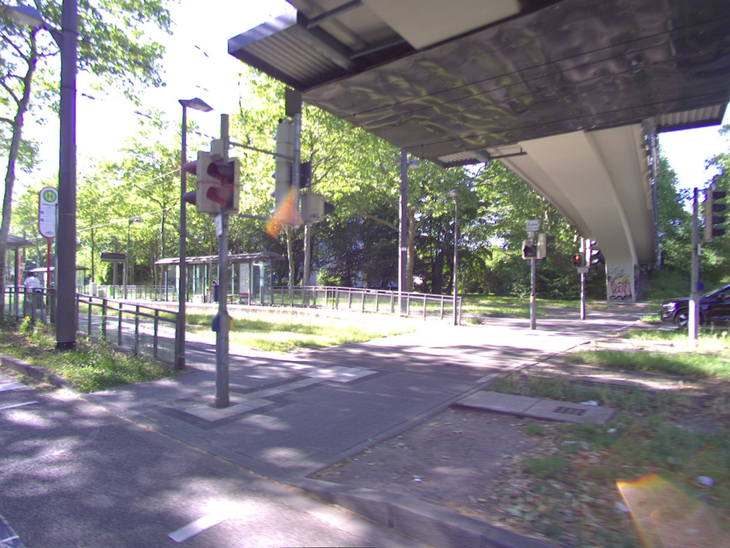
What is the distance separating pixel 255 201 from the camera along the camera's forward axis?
34.3 metres

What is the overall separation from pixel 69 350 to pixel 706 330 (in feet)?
50.2

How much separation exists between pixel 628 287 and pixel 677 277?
27.0 ft

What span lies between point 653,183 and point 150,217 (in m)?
42.5

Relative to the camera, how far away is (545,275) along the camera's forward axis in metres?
37.5

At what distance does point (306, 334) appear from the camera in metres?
12.1

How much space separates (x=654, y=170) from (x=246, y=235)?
1522 inches

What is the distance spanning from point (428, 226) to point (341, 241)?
1408cm

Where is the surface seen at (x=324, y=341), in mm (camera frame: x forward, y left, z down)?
(10673, 970, 1537)

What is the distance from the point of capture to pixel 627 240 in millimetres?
27471

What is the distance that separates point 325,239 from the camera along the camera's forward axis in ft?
142

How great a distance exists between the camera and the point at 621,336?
42.6 feet

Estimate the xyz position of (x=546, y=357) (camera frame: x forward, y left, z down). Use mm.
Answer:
(8771, -3368, 1514)

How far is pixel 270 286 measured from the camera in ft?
76.2

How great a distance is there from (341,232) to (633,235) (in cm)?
2496

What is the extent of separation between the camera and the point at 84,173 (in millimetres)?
34503

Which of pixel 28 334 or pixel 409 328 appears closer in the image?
pixel 28 334

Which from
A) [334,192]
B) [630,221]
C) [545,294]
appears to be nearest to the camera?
[334,192]

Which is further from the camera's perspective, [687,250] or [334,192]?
[687,250]

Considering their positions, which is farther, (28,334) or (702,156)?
(702,156)

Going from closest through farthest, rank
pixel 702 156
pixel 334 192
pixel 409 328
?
pixel 409 328 < pixel 334 192 < pixel 702 156

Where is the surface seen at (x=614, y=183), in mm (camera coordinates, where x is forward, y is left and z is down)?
(18919, -9921, -3515)

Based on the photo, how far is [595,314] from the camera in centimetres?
2389
